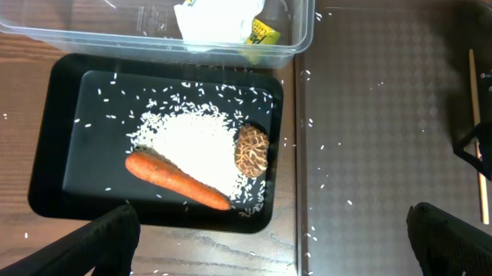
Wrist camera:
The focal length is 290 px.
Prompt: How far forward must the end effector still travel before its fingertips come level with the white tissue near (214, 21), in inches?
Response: About 11.3 inches

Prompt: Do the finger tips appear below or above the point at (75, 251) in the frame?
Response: Above

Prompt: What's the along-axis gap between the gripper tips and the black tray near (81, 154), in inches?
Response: About 8.9 inches

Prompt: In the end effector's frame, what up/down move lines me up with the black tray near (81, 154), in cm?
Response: 12.5 centimeters down

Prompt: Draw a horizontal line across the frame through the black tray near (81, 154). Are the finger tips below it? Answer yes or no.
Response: Yes

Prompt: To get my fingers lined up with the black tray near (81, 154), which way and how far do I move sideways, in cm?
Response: 24.1 centimeters left

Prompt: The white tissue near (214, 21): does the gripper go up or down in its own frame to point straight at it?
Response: Up

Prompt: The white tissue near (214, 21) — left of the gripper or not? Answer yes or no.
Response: Yes

